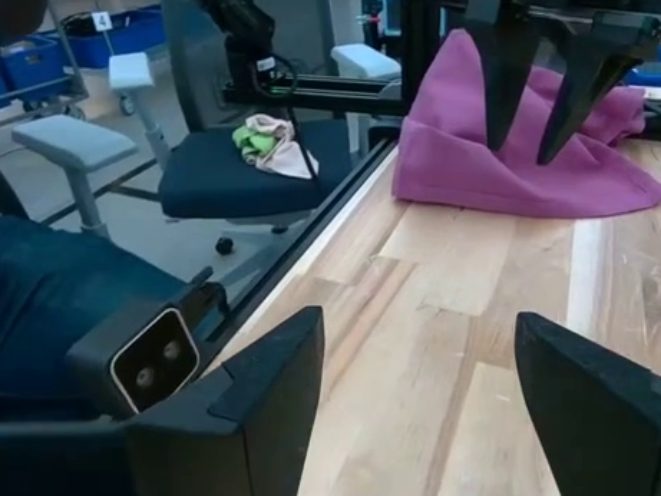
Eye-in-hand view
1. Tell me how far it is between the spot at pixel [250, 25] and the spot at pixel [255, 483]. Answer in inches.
24.2
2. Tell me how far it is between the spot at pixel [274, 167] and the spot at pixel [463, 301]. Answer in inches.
38.8
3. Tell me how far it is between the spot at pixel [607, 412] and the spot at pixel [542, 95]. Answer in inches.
15.7
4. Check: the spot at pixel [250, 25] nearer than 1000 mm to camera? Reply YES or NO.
YES
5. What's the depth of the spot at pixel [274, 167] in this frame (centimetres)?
121.6
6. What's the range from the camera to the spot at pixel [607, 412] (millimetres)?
67
